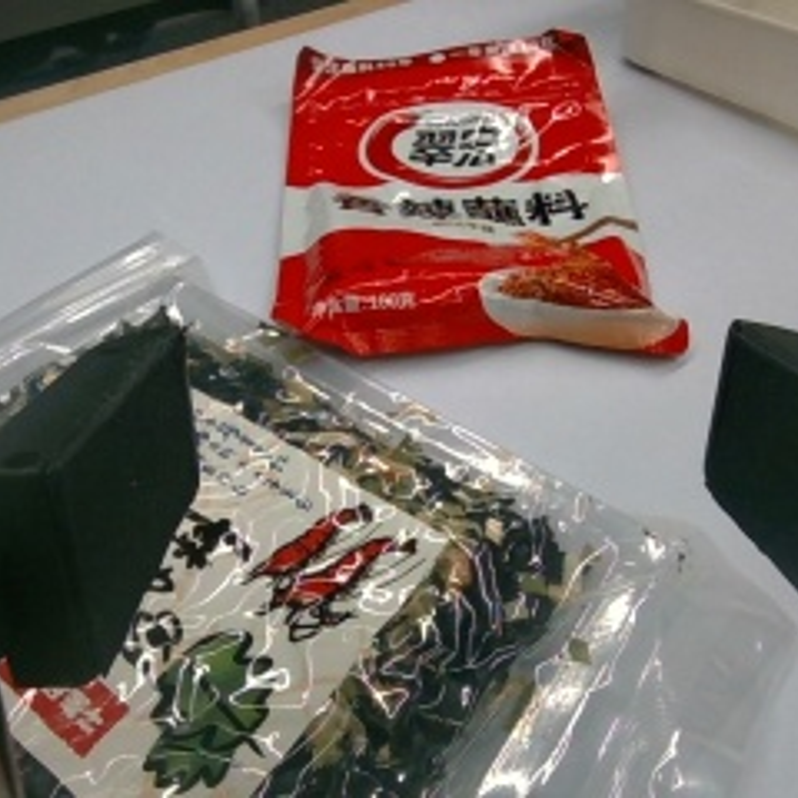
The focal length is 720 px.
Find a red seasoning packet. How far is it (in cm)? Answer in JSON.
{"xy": [460, 227], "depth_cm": 30.1}
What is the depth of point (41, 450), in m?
0.072
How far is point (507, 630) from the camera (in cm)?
18.0
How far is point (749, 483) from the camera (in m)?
0.097
